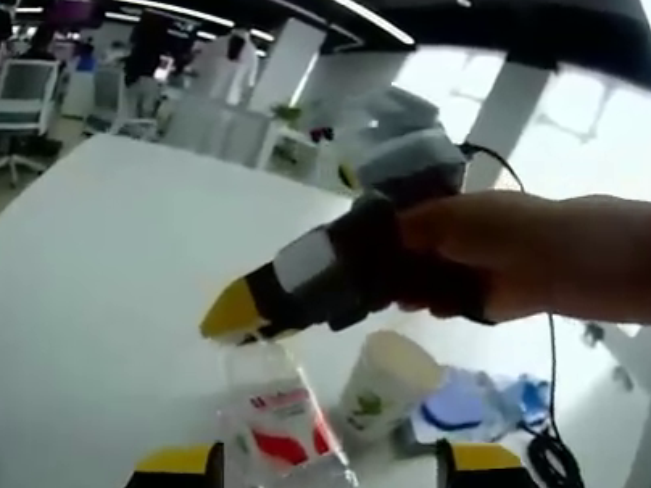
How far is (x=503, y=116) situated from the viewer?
9.227ft

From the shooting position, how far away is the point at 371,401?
238 millimetres

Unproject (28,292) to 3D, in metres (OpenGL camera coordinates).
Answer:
(-0.277, -0.030, -0.227)

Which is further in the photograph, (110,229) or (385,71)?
(385,71)

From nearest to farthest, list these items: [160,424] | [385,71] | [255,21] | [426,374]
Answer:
1. [160,424]
2. [426,374]
3. [385,71]
4. [255,21]

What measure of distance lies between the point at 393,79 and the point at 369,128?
478.3cm

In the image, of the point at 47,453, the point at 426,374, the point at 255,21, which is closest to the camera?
the point at 47,453

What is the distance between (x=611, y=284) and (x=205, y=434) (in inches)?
10.50

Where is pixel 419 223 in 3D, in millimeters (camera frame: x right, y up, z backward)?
(46, 11, -162)

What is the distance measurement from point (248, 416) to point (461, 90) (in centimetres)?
397.5

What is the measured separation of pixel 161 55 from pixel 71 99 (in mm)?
2210

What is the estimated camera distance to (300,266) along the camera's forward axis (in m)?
0.169

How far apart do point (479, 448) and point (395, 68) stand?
505.3 centimetres

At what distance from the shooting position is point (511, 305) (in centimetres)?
16.7

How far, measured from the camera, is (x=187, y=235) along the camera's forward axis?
0.466 metres

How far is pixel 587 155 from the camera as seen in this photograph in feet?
6.856

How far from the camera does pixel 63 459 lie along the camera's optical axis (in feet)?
0.422

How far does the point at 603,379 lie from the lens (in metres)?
0.804

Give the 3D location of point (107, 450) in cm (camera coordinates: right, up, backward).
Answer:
(-13.9, -12.3, -15.3)

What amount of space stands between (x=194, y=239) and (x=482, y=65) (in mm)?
3838

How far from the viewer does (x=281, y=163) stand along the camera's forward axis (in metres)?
4.604

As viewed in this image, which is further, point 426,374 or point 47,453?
point 426,374

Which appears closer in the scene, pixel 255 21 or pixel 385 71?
pixel 385 71
